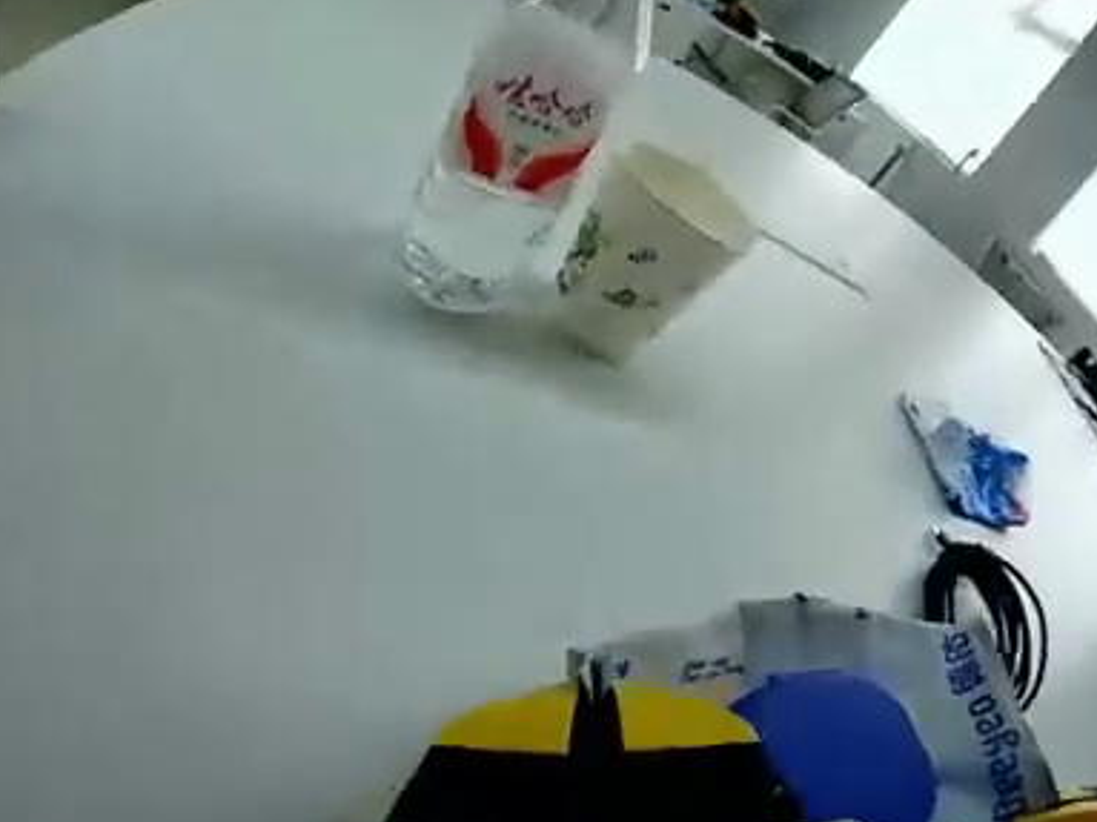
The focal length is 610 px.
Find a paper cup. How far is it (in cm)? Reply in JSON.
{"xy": [657, 236], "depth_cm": 22.2}
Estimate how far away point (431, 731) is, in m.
0.14
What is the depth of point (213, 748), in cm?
10.7
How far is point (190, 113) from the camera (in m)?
0.24
